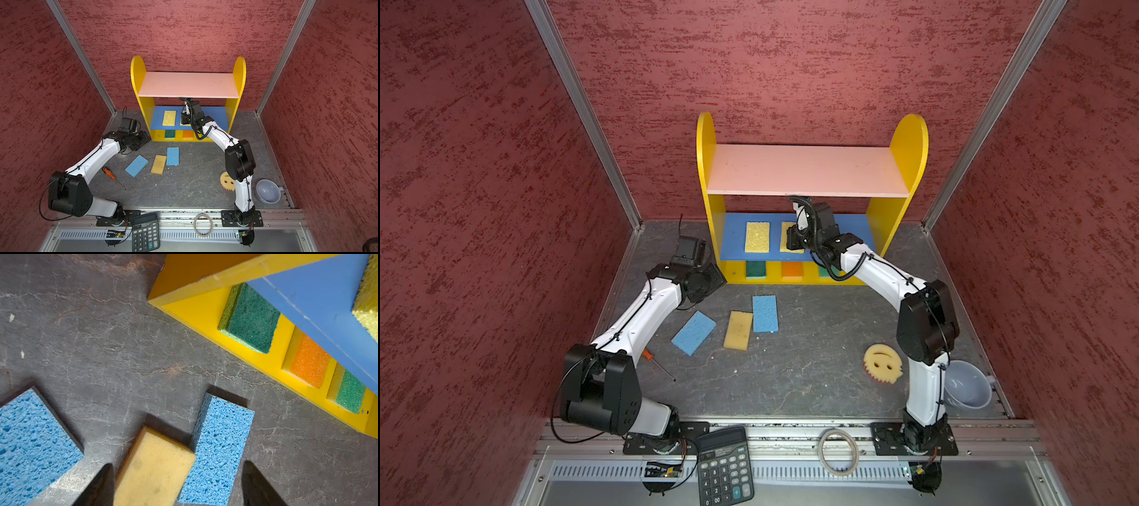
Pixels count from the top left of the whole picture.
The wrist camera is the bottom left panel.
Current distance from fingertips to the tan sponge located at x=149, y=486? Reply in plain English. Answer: The Euclidean distance from the gripper fingertips to the tan sponge located at x=149, y=486 is 0.150 metres.
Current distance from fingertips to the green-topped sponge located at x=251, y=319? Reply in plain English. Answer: The Euclidean distance from the gripper fingertips to the green-topped sponge located at x=251, y=319 is 0.197 metres.
